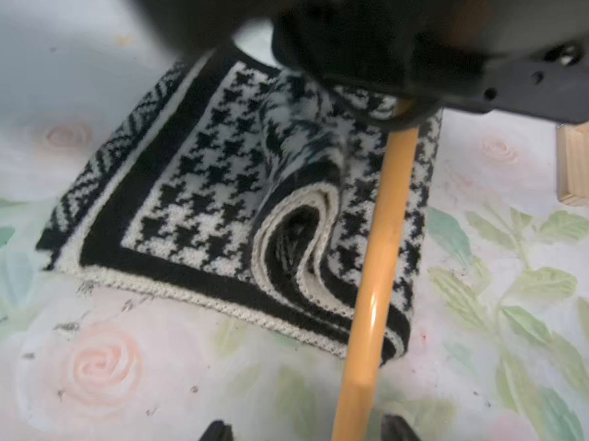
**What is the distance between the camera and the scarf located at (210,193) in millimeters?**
The distance from the camera to the scarf located at (210,193) is 231mm.

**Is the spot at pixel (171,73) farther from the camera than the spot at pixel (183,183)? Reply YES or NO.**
YES

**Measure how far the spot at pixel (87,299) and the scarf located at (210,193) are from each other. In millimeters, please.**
The distance separating the spot at pixel (87,299) and the scarf located at (210,193) is roughly 97mm.

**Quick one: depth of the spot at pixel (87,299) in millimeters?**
From the viewpoint of this photo, the spot at pixel (87,299) is 200mm away.

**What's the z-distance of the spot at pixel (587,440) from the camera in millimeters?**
From the look of it, the spot at pixel (587,440) is 191mm from the camera.

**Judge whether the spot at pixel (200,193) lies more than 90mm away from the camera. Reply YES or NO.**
YES

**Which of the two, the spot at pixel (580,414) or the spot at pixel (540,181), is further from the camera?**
Comparing the spot at pixel (540,181) and the spot at pixel (580,414), the more distant object is the spot at pixel (540,181).

